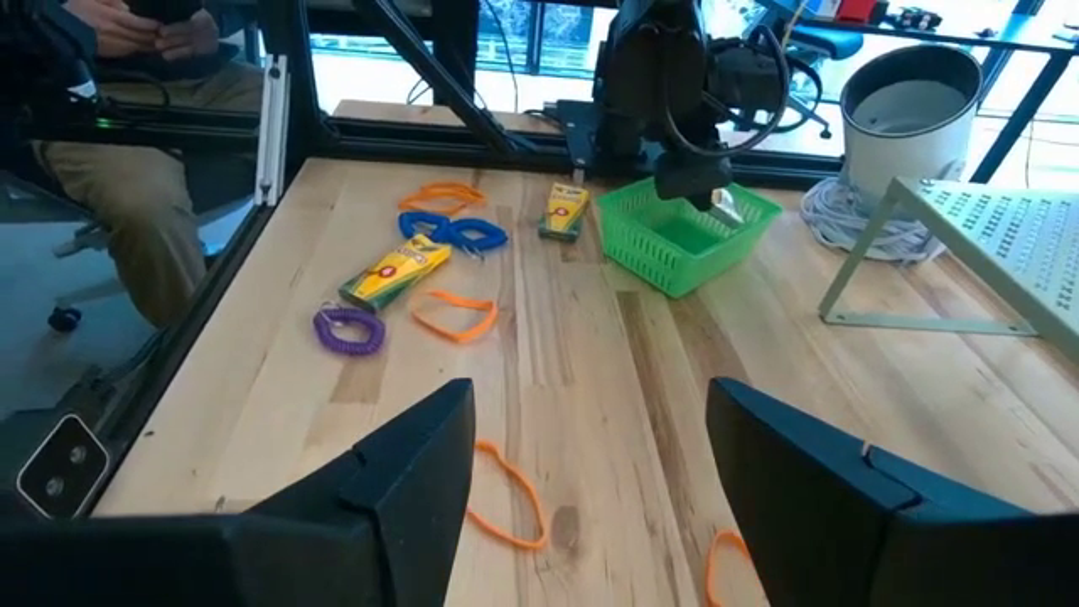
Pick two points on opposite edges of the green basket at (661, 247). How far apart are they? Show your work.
Actual size ≈ 14.0 cm
Edges: (602, 234), (753, 244)
Size in the image = √((753 - 602)² + (244 - 234)²) = 151 px
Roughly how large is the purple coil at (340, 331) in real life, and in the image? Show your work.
Actual size ≈ 4.9 cm
Edges: (316, 331), (385, 331)
Size in the image = 385 - 316 = 69 px
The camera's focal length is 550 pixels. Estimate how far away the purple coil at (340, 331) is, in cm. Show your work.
Distance = focal length · actual size / size in the image = 550 · 4.9 / 69 = 39.1 cm
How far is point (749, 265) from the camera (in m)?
0.54
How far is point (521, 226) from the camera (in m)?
0.55
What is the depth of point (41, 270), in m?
1.60
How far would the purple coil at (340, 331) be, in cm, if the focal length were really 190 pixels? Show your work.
Distance = focal length · actual size / size in the image = 190 · 4.9 / 69 = 13.5 cm
